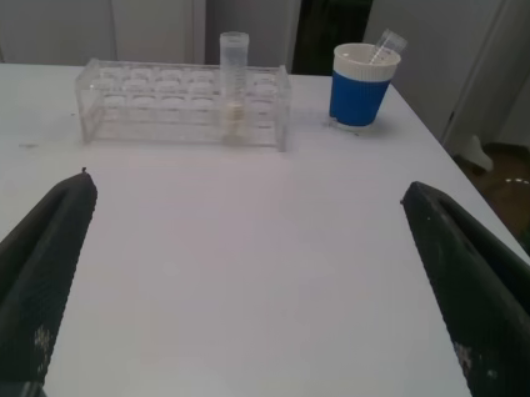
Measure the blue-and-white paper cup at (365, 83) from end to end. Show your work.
True size ≈ 10.3 cm
Edges: (362, 126), (368, 43)
Size in pixels = sqrt((368 - 362)^2 + (126 - 43)^2) = 83 px
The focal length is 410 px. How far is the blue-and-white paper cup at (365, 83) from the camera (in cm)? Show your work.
Distance from the camera = focal length * true size / size in pixels = 410 * 10.3 / 83 = 50.9 cm
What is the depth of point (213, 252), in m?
0.35
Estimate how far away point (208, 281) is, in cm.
32.3
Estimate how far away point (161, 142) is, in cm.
48.3
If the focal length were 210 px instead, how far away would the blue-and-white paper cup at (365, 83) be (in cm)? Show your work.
Distance from the camera = focal length * true size / size in pixels = 210 * 10.3 / 83 = 26.1 cm
